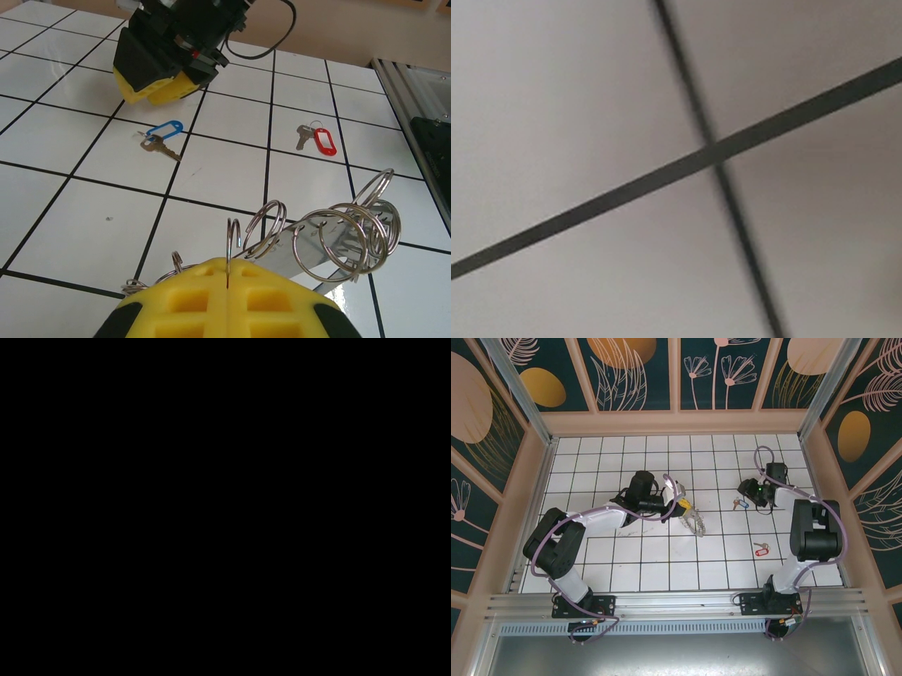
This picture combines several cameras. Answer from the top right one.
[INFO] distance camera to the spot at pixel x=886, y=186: 11.1 cm
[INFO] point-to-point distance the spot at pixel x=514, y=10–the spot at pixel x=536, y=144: 3.3 cm
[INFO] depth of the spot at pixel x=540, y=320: 15.2 cm
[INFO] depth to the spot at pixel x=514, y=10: 15.4 cm
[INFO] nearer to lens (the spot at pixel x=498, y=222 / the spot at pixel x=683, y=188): the spot at pixel x=683, y=188
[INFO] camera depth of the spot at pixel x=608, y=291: 14.1 cm
